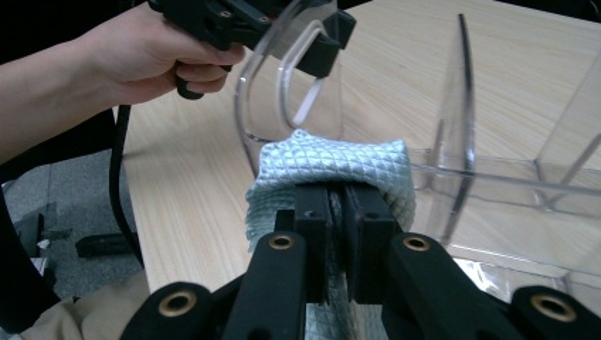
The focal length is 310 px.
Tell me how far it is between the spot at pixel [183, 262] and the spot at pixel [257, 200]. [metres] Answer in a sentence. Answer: The straight-line distance between the spot at pixel [183, 262] and the spot at pixel [257, 200] is 0.152 metres.
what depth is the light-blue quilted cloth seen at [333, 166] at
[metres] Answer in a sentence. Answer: The depth of the light-blue quilted cloth seen at [333, 166] is 0.092 metres.
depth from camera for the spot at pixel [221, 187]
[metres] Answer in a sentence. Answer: The camera depth at the spot at pixel [221, 187] is 0.279 metres.
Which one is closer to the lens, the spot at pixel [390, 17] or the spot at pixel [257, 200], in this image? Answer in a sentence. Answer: Weighing the spot at pixel [390, 17] against the spot at pixel [257, 200] for camera distance, the nearer is the spot at pixel [257, 200].
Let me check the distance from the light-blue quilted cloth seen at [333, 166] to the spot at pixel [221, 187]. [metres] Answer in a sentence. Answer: The segment joining the light-blue quilted cloth seen at [333, 166] and the spot at pixel [221, 187] has a length of 0.204 metres.
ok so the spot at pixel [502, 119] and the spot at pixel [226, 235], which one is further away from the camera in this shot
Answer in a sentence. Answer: Looking at the spot at pixel [502, 119] and the spot at pixel [226, 235], the one further back is the spot at pixel [502, 119].
